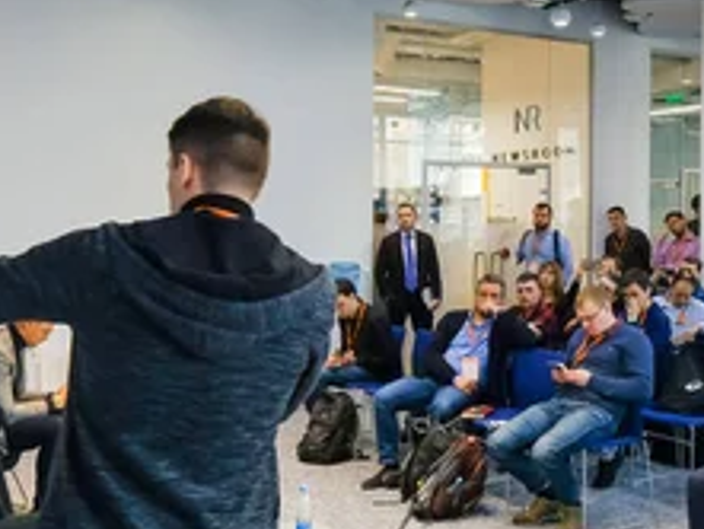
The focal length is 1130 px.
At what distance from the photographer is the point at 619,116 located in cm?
1172

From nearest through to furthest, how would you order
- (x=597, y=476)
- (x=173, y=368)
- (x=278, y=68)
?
(x=173, y=368) < (x=597, y=476) < (x=278, y=68)

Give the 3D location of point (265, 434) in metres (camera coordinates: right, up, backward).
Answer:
(-0.13, -0.27, -1.78)

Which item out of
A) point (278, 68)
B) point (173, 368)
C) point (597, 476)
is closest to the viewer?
point (173, 368)

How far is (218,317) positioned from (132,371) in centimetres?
15

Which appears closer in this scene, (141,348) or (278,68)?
(141,348)

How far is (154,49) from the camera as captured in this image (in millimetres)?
9532

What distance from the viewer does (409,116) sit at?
548 inches

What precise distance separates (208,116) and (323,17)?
864 centimetres

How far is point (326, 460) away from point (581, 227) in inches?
205

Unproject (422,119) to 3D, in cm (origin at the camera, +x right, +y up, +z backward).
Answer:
(86, 170, -1378)

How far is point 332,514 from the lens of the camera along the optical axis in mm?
6126

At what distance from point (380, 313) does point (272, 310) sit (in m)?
6.17

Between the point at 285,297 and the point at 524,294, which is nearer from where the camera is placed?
the point at 285,297

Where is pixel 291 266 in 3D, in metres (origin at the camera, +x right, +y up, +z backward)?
(-0.09, -0.01, -1.78)

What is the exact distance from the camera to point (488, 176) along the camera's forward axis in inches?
500

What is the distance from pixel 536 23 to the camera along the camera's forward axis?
11369mm

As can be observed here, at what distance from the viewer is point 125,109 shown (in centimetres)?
940

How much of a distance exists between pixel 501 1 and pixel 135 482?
9.20 m

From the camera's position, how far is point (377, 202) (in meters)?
11.9

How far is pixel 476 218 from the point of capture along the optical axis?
1260cm

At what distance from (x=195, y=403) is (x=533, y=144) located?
1095 cm

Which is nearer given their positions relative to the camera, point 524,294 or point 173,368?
point 173,368
